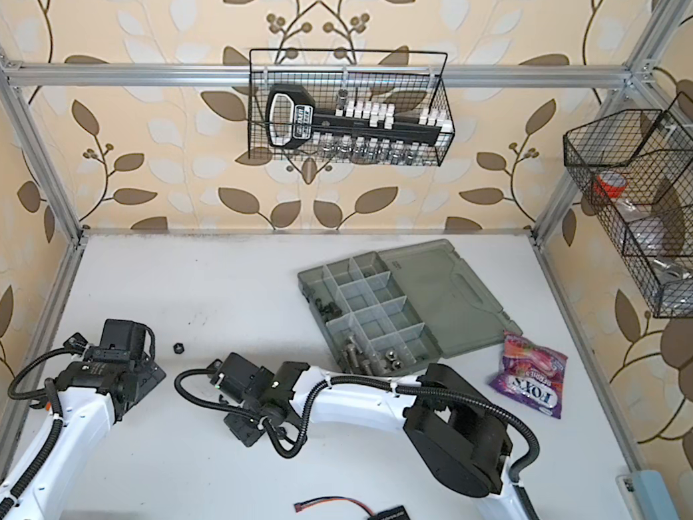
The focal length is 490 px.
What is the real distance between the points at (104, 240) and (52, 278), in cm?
15.5
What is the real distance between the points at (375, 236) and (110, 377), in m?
0.812
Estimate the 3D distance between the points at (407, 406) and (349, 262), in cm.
61.0
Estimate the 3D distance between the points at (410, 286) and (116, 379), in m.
0.738
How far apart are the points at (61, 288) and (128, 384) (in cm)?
67.1
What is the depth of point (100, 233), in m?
1.241
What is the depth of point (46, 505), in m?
0.442
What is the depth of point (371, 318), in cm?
105.8
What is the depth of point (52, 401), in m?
0.538
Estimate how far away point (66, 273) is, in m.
1.215
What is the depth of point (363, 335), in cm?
98.3
